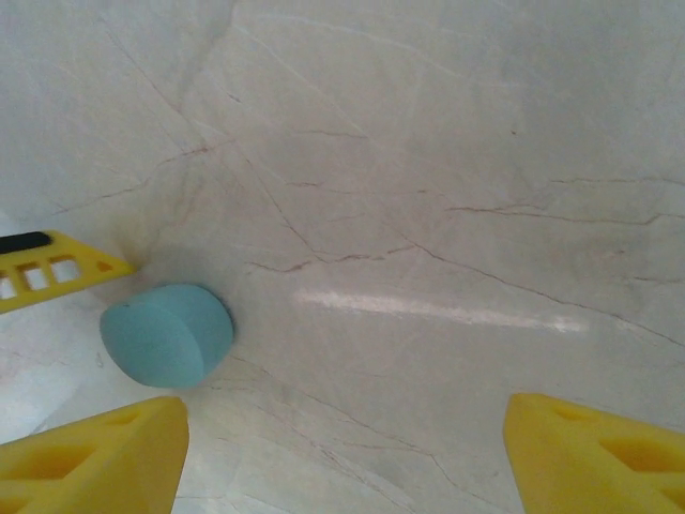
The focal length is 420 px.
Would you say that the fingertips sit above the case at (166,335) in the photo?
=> no
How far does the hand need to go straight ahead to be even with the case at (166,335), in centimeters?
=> approx. 6.6 cm
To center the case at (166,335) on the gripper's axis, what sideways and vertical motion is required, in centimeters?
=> left: 6.9 cm, then down: 2.7 cm
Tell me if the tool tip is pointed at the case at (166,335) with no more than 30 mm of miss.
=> no
